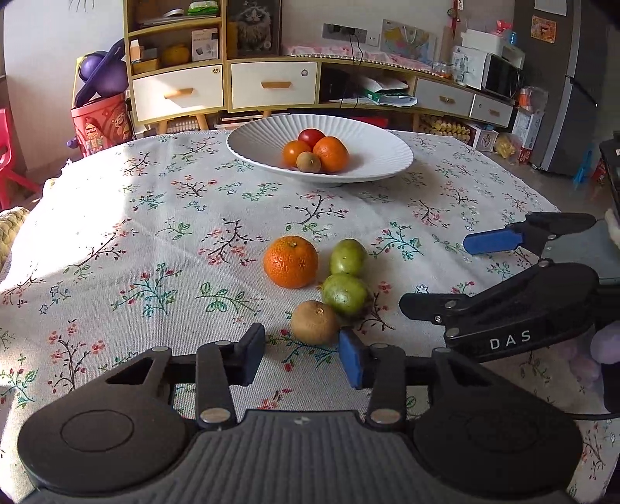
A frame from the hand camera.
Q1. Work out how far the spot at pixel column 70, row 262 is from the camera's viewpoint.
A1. about 0.189 meters

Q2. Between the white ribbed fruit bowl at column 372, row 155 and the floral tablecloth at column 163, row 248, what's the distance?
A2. about 0.253 meters

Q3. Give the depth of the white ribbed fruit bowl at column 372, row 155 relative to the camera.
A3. about 0.321 meters

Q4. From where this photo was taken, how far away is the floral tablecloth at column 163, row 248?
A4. about 0.209 meters

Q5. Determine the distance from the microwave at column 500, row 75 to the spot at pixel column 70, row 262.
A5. about 2.056 meters

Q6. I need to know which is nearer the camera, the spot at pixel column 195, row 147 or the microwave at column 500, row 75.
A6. the spot at pixel column 195, row 147

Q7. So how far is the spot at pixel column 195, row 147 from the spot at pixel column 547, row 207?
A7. about 0.559 meters

